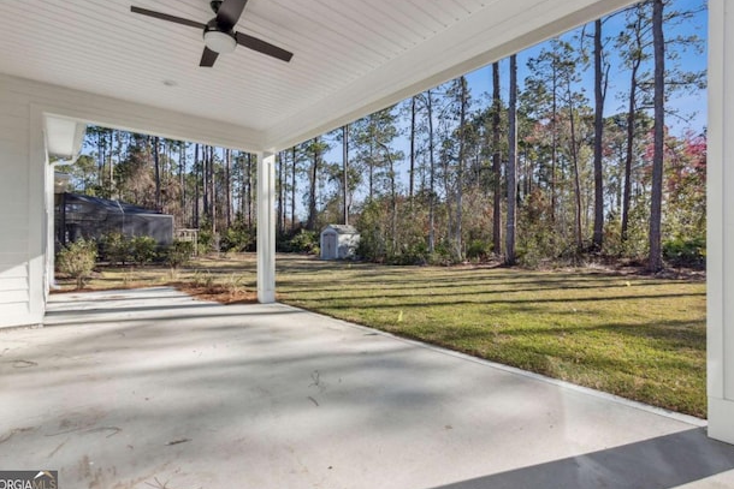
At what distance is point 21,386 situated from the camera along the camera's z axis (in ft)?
7.94

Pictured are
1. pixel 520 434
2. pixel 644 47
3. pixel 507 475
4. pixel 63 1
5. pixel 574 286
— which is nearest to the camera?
pixel 507 475

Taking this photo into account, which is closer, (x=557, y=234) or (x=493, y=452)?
(x=493, y=452)

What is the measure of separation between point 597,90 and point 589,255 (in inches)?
213

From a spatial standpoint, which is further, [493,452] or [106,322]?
[106,322]

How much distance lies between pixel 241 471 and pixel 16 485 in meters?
0.93

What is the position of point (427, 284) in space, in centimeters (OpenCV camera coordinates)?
(133, 87, 772)

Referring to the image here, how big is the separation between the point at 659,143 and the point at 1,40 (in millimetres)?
11948

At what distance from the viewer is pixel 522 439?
5.94 ft

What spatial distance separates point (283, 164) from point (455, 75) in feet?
67.1

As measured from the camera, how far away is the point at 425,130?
15.2 metres

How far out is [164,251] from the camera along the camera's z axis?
38.2 feet

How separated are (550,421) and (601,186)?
37.7 feet

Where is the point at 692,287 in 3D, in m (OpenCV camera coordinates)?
(6.23, 0.83, 6.73)

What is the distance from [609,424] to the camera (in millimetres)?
1953

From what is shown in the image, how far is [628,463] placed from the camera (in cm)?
162

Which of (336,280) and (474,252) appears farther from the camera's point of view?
(474,252)

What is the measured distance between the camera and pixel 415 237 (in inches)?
538

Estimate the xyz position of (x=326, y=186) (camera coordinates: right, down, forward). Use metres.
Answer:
(-2.47, -3.52, 21.16)

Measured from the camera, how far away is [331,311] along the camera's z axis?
487 centimetres

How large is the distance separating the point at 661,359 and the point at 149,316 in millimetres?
5491

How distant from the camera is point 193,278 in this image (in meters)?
8.18

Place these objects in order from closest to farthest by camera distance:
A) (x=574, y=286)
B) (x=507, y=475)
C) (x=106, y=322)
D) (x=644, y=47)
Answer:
(x=507, y=475), (x=106, y=322), (x=574, y=286), (x=644, y=47)
